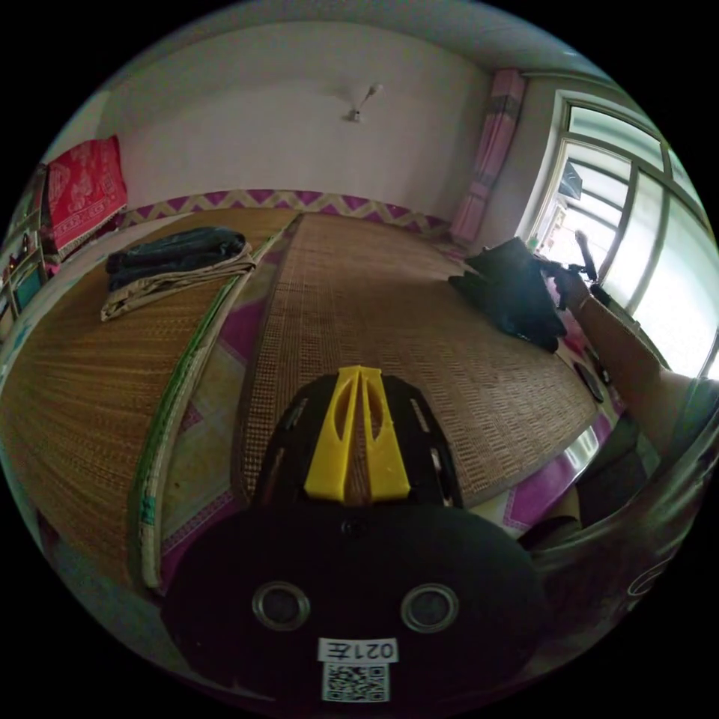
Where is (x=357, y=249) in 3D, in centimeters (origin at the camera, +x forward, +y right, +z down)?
(80.5, -3.0, -48.7)

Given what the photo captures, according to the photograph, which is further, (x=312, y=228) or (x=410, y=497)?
(x=312, y=228)

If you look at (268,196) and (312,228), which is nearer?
(312,228)

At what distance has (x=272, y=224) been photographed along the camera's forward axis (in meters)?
0.921

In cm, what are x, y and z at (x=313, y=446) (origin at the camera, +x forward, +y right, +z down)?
(7.5, -1.9, 3.0)

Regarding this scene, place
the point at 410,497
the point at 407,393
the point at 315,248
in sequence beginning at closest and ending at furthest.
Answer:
1. the point at 410,497
2. the point at 407,393
3. the point at 315,248

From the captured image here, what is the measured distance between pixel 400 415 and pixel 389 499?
1.47 inches

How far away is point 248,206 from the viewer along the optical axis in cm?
133.0

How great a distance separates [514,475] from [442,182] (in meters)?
2.254

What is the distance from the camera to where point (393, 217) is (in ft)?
5.440

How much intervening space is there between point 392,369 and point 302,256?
0.527m

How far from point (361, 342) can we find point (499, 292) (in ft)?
1.649

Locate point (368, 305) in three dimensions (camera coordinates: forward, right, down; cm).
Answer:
(47.6, 0.8, -13.9)

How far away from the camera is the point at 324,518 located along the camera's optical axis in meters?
0.048

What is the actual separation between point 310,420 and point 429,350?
0.361 m

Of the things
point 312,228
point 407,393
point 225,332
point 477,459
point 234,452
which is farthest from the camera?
point 312,228

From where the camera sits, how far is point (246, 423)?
0.725 ft

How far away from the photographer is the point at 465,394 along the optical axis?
344 millimetres

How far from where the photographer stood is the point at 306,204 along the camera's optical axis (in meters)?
1.454

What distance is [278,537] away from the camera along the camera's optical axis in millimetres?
42

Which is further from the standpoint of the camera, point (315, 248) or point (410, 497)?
point (315, 248)

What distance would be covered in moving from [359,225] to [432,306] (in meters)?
1.117

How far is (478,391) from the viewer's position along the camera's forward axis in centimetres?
35.6
